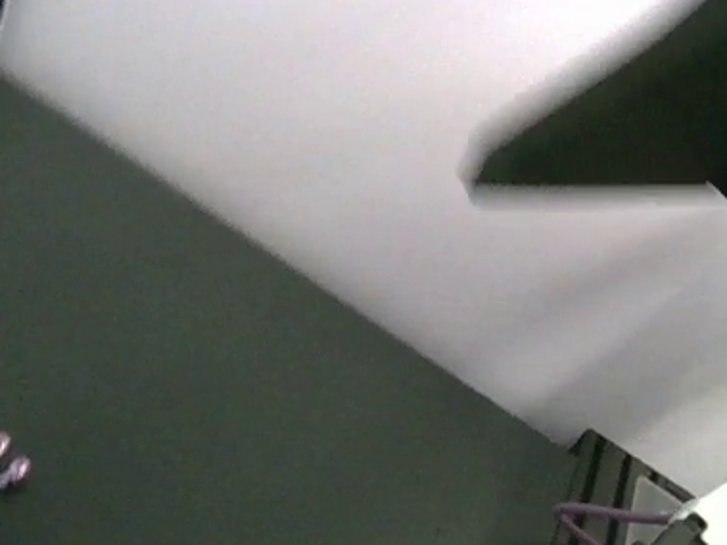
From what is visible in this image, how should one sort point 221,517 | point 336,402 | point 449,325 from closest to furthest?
point 221,517, point 336,402, point 449,325

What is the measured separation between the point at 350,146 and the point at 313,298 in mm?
139

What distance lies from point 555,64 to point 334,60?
7.62 inches

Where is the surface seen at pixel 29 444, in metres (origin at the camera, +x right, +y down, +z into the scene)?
(-0.189, 0.099, 0.492)

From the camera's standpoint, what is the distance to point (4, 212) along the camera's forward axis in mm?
662

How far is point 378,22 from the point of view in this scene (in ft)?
2.343

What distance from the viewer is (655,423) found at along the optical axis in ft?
2.382

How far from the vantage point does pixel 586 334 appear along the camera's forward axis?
2.386 ft

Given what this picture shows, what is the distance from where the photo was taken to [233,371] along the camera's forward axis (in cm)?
62.3

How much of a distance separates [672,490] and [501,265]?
0.262 m

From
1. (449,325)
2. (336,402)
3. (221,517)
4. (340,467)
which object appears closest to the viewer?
(221,517)

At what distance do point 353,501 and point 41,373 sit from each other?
0.217 m

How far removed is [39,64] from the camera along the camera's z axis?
86.2 centimetres

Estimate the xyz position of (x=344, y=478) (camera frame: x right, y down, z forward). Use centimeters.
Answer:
(-1.2, 14.4, 58.0)

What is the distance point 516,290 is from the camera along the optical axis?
2.424 ft

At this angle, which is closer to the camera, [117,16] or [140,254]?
[140,254]

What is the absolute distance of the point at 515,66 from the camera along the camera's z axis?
680 millimetres

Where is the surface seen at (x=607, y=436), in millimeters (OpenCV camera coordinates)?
(226, 152, 749)

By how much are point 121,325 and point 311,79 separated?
0.281 meters

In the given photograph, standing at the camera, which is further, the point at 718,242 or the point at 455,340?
the point at 455,340

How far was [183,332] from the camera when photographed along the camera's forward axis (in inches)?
24.97

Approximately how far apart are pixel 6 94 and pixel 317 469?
48.4 cm

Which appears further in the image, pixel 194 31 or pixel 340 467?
pixel 194 31
